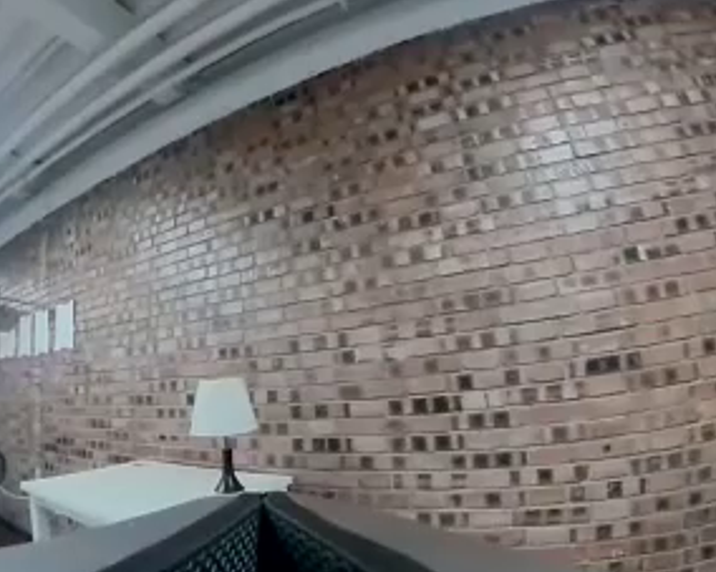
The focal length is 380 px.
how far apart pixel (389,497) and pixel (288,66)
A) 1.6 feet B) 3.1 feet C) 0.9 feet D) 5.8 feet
D)
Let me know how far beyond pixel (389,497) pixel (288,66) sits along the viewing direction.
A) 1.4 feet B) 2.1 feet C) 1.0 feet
A)
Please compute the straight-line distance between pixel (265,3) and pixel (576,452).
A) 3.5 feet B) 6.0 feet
B)
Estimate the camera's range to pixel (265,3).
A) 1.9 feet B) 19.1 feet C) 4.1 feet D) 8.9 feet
C)
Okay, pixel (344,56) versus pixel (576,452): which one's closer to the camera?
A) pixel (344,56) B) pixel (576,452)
B)
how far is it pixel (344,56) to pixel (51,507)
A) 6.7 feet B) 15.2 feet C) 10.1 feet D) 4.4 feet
A)
